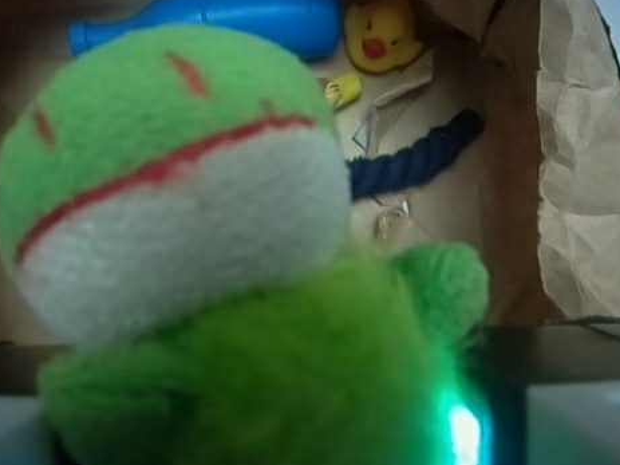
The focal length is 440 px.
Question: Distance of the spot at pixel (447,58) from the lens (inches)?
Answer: 8.1 in.

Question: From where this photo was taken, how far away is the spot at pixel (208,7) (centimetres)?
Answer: 17.3 cm.

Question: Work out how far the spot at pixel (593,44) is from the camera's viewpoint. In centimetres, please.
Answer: 11.1 cm.

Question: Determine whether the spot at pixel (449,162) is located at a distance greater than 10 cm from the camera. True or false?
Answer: True.

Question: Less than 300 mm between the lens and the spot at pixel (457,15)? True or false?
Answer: True.

